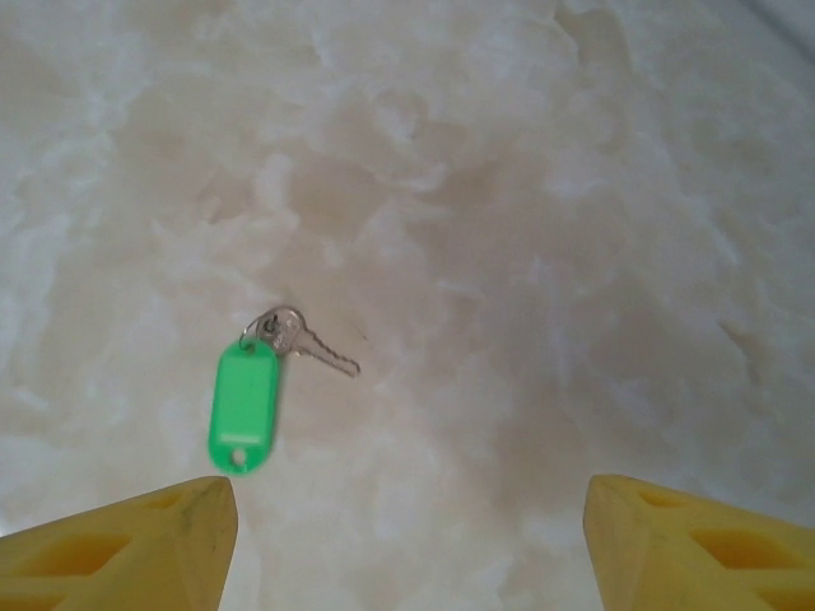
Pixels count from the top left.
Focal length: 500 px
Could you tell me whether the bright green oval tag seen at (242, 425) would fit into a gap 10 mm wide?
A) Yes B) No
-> B)
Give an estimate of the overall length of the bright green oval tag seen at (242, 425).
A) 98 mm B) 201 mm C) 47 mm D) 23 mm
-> C)
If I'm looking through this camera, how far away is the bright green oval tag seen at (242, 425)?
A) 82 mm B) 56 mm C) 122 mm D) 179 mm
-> D)
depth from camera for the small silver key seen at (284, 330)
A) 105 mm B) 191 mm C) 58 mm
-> B)
